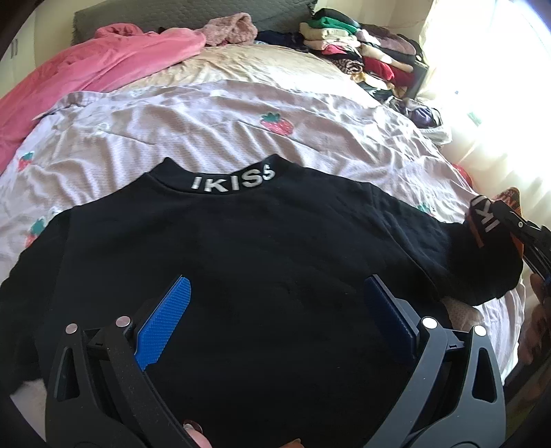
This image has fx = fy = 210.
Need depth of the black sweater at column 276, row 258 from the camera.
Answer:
0.178 m.
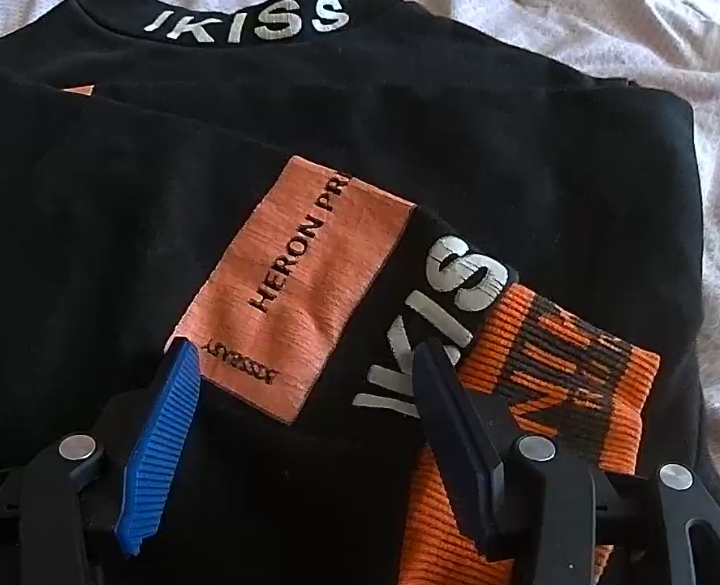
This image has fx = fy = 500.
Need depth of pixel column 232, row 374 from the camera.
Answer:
0.116 m.
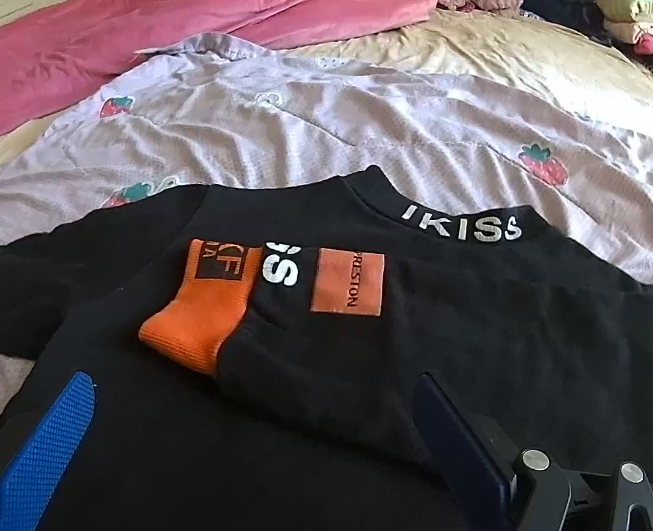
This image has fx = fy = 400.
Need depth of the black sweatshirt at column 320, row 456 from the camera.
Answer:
0.166 m.
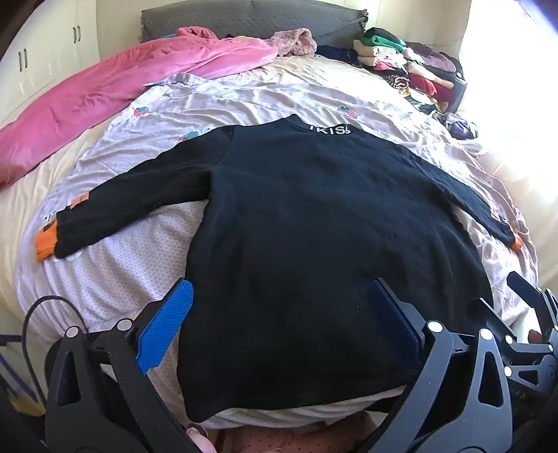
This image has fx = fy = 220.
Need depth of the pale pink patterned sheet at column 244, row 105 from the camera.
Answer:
0.437 m.
